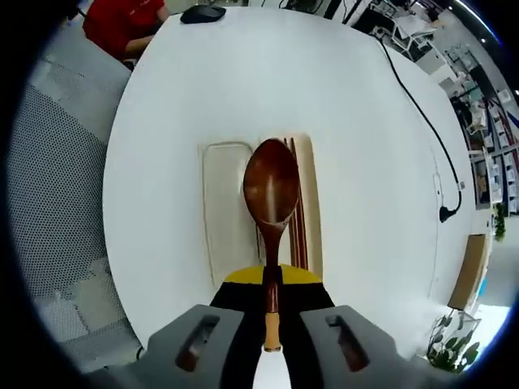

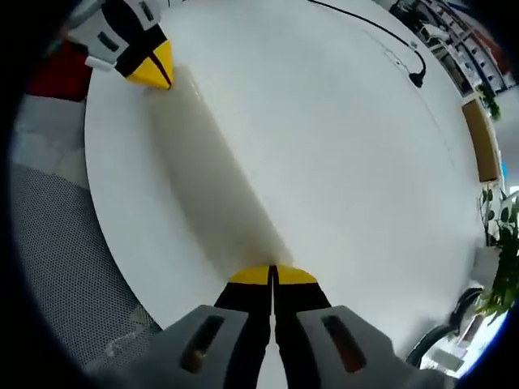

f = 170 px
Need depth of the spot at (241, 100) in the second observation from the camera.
approx. 16.6 cm
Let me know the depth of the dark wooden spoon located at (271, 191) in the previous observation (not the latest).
approx. 11.9 cm
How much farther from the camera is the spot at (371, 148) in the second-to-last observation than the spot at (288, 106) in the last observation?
4.0 cm
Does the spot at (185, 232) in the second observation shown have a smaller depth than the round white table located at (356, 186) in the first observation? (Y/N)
Y
